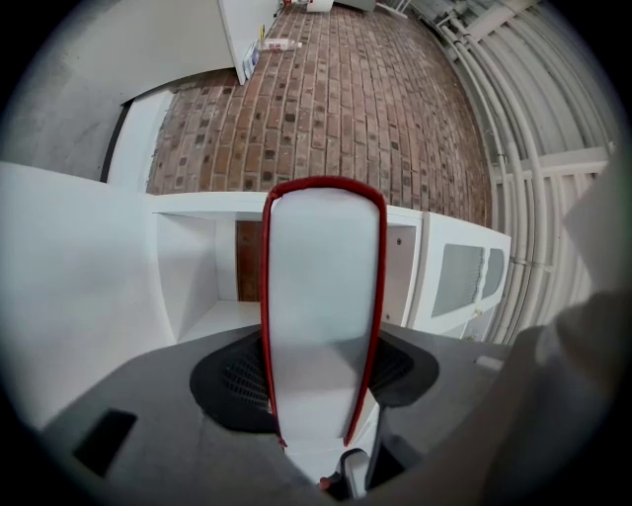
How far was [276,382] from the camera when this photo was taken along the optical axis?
3.04 inches

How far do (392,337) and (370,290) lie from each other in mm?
32

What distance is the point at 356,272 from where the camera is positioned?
0.074 m

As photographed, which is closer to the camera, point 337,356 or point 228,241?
point 337,356

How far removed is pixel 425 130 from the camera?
572 mm

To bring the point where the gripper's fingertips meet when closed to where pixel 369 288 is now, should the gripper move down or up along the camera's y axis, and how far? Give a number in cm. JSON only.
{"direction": "up", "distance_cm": 3.3}

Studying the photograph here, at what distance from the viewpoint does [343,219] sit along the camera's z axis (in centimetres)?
7.2

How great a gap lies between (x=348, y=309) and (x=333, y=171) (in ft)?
1.834

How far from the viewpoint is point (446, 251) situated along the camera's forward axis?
27.1 cm

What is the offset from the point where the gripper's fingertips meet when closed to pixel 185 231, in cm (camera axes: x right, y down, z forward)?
(-28.7, -9.3, 14.7)

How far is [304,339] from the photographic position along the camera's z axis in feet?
0.249

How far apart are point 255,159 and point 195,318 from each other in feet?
1.749

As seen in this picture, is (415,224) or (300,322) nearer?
(300,322)

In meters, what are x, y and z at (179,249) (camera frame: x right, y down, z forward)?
(-0.279, -0.001, 0.241)

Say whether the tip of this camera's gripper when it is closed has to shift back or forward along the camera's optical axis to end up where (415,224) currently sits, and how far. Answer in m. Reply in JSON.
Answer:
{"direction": "forward", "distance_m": 0.148}

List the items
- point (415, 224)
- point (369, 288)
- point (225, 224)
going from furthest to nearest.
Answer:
1. point (225, 224)
2. point (415, 224)
3. point (369, 288)

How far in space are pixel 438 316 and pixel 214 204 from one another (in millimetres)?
519

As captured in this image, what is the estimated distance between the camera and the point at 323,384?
7.7 cm

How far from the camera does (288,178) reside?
50.0cm

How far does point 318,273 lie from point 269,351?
0.056 m

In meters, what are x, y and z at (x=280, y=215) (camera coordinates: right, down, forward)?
(-0.018, -0.017, 0.073)

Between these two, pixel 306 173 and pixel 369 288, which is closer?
pixel 369 288

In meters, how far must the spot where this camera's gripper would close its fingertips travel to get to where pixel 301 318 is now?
0.041

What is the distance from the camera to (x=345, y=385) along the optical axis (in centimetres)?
7.6

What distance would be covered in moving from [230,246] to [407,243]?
0.464 metres

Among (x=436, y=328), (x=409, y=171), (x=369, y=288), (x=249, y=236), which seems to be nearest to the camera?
(x=369, y=288)

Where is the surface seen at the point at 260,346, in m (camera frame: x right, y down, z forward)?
(-0.034, 0.059, 0.078)
